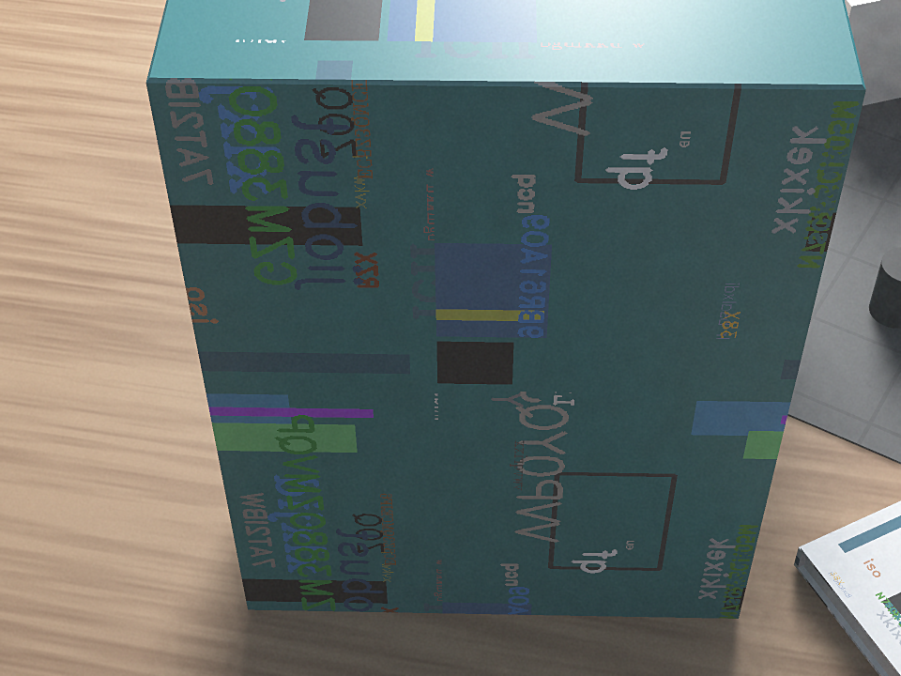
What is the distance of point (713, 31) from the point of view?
34.5 centimetres

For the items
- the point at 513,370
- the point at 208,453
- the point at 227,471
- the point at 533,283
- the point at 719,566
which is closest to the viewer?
the point at 533,283

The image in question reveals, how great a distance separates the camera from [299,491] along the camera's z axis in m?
0.444

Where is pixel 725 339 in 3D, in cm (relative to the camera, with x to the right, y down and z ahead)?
(6.9, 0.0, 39.2)

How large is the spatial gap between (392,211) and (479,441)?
8.8 cm

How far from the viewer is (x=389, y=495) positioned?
0.444 meters

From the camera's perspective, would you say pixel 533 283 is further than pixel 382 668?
No

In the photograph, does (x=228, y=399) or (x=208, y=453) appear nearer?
(x=228, y=399)

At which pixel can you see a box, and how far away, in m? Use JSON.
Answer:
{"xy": [501, 287], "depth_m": 0.380}

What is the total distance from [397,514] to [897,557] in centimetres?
16.2

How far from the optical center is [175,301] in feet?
1.912

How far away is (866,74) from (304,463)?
329 millimetres

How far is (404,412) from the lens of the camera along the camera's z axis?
1.367ft

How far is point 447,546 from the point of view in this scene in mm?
463

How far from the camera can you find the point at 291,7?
0.352 m

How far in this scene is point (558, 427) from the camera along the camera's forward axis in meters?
0.420

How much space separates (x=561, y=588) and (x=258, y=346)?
137 millimetres

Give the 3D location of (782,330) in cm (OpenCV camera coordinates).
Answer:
(8.3, -0.2, 38.9)
